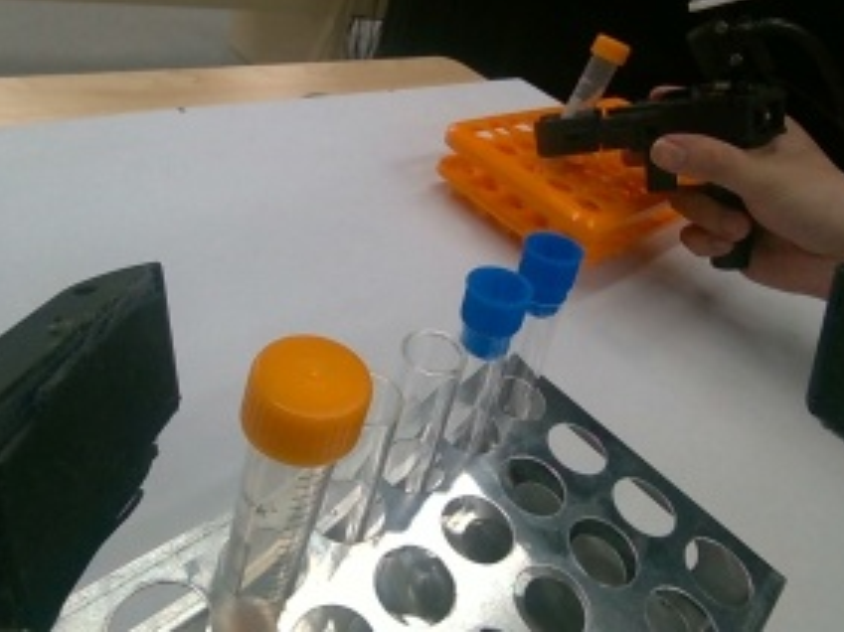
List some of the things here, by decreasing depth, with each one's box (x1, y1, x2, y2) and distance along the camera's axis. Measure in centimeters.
clear glass test tube: [516, 313, 558, 382]; 18.6 cm
blue-capped test tube: [516, 230, 585, 382]; 17.0 cm
metal test tube rack: [57, 379, 784, 632]; 16.7 cm
blue-capped test tube: [453, 265, 534, 453]; 15.4 cm
clear glass test tube: [209, 334, 373, 617]; 10.3 cm

